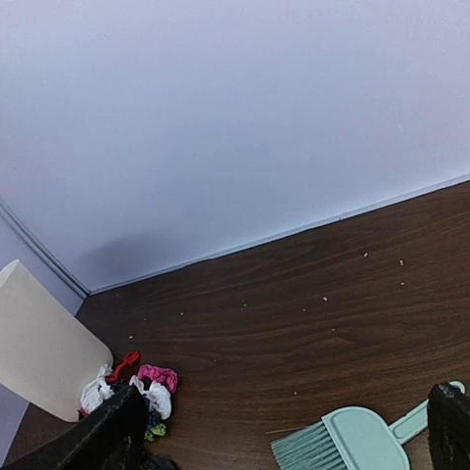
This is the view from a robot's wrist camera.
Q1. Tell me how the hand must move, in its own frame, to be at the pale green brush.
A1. 0.065 m right, 0.205 m down, 0.107 m forward

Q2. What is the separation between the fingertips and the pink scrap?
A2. roughly 0.416 m

